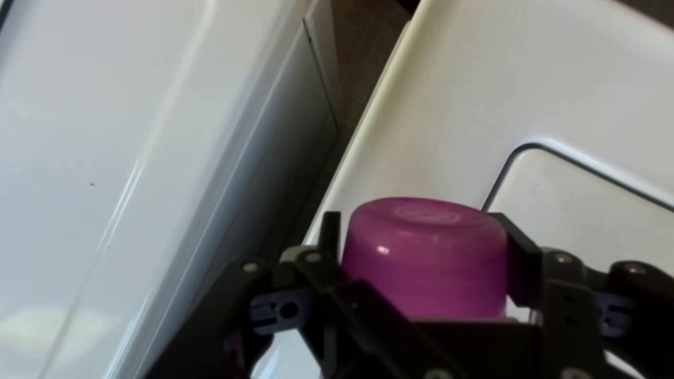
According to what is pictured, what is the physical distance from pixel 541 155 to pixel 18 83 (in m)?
0.297

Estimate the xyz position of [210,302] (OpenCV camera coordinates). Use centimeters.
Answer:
(-3.3, 2.9, 9.9)

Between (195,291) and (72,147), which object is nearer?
(72,147)

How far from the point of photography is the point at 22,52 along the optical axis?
0.215 meters

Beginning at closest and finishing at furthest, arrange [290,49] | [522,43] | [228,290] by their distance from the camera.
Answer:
[228,290]
[522,43]
[290,49]

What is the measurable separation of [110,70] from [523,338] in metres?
0.234

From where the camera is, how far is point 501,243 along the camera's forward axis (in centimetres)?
13.0

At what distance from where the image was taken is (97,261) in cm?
22.2

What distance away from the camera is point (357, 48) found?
3.649 feet

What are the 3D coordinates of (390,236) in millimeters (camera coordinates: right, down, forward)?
(16, 14, 124)

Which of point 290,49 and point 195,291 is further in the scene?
point 195,291

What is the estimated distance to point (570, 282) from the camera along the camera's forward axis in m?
0.104

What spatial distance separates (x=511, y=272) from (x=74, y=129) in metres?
0.234

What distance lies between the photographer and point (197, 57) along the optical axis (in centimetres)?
21.2

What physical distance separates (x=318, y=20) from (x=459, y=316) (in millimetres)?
225

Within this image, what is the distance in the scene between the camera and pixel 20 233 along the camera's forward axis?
0.222 m

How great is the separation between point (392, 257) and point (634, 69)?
0.641ft

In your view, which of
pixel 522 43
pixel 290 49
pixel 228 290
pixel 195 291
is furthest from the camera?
pixel 195 291

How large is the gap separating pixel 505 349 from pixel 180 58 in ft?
0.683

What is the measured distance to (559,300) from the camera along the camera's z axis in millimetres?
94

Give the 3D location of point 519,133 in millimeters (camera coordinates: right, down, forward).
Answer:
(102, -32, 218)

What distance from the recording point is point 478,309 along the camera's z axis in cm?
12.2

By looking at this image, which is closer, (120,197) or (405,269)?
(405,269)
